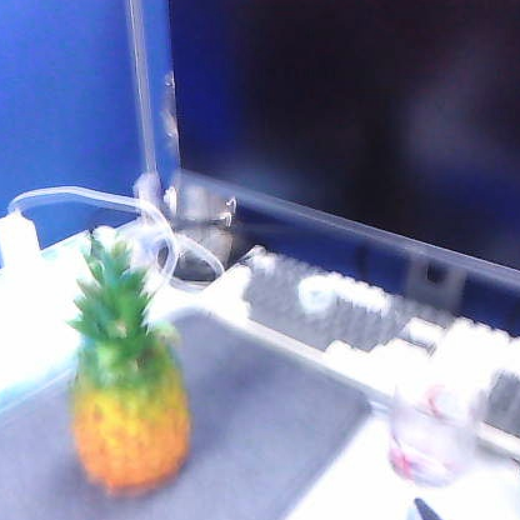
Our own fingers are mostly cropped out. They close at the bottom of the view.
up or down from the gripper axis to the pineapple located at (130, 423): down
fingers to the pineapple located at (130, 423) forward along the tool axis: 0.267 meters
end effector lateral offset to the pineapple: left: 0.086 meters
